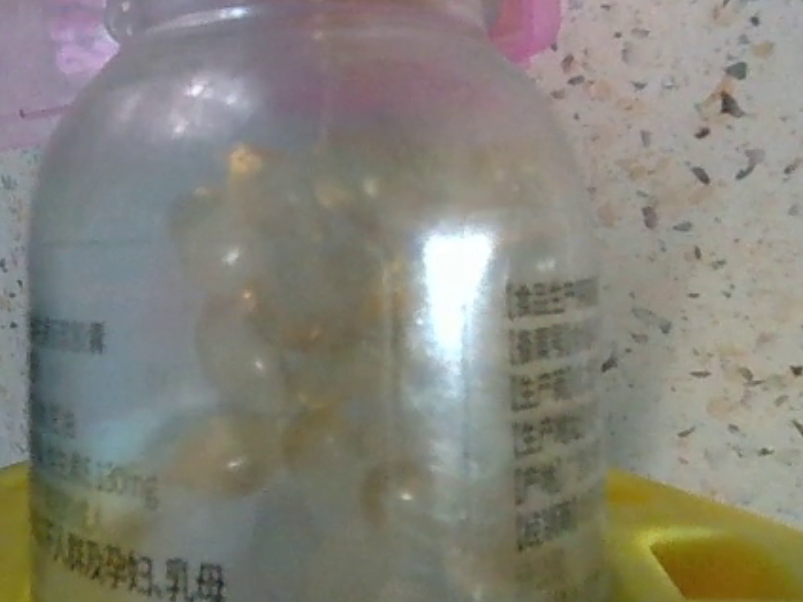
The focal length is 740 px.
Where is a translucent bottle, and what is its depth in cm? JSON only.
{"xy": [317, 413], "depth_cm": 4.6}
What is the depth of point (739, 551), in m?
0.069
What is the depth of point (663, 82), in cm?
9.1
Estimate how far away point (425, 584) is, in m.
0.046
